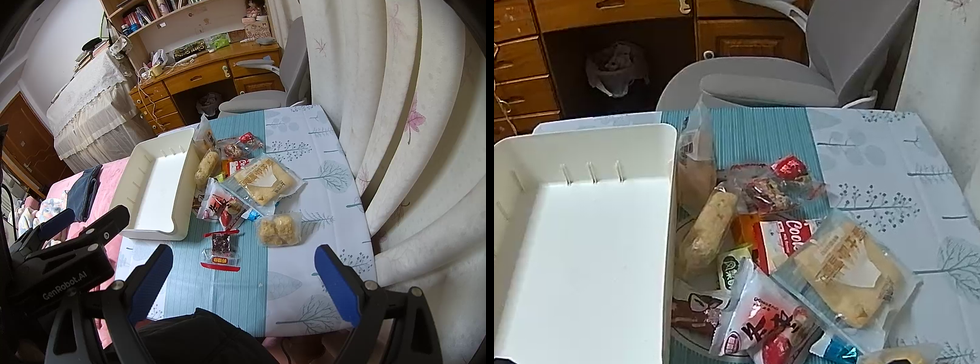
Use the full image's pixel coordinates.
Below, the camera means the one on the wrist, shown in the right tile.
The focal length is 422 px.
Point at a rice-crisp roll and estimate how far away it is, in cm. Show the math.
Pixel: (707, 232)
Edges: (685, 277), (725, 190)
Size in pixels = √((725 - 685)² + (277 - 190)²) = 96 px
Real size ≈ 10.5 cm
Distance = focal length × real size / size in pixels = 422 × 10.5 / 96 = 46.2 cm
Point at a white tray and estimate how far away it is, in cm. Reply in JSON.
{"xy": [563, 260], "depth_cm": 49.7}
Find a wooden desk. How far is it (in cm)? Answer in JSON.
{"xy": [624, 1], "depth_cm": 109.6}
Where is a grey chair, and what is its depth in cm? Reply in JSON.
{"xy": [842, 8], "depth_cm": 78.5}
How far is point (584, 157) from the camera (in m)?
0.538
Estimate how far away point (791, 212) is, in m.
0.524
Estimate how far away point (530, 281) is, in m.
0.481
